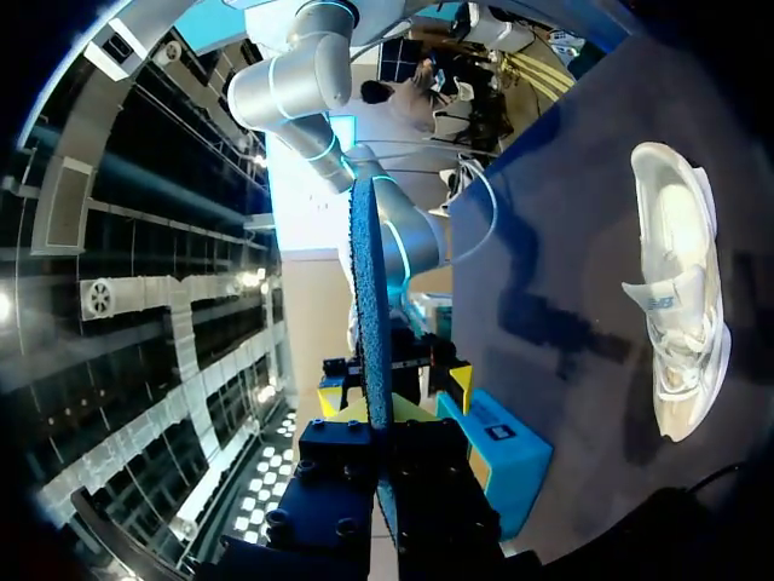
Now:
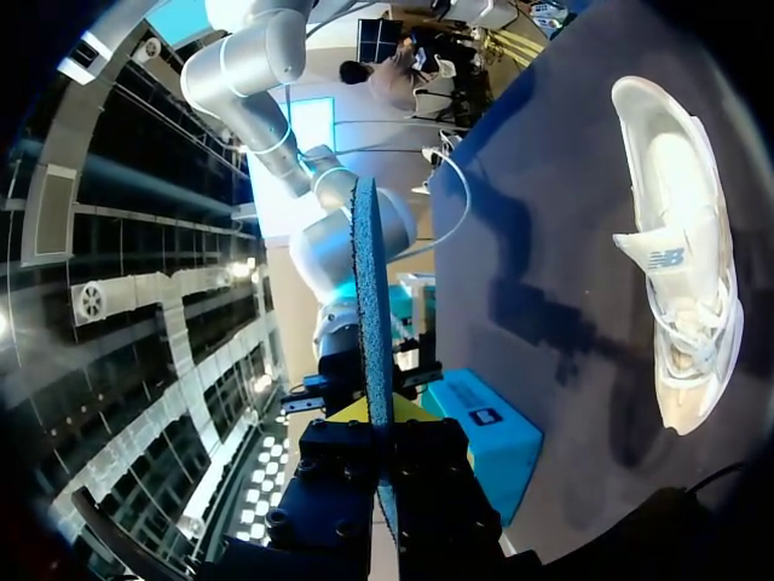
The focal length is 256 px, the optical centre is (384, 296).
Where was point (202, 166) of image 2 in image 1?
[217, 173]
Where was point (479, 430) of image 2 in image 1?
[494, 444]
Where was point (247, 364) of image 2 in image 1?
[251, 374]
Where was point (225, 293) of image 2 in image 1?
[234, 302]
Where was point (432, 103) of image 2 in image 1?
[450, 125]
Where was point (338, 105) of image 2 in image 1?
[359, 124]
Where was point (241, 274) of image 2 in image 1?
[250, 284]
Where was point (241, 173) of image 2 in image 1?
[255, 183]
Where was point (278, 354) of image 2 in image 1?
[284, 365]
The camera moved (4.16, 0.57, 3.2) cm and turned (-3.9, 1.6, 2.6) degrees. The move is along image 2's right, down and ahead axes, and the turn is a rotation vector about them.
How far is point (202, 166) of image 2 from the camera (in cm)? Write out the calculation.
Match in image 1: (217, 173)
Lens distortion: too large to triangulate
Depth by eye ≈ 378.3 cm
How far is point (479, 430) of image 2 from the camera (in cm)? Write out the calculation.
Match in image 1: (494, 444)
Lens distortion: too large to triangulate
Depth by eye ≈ 38.7 cm
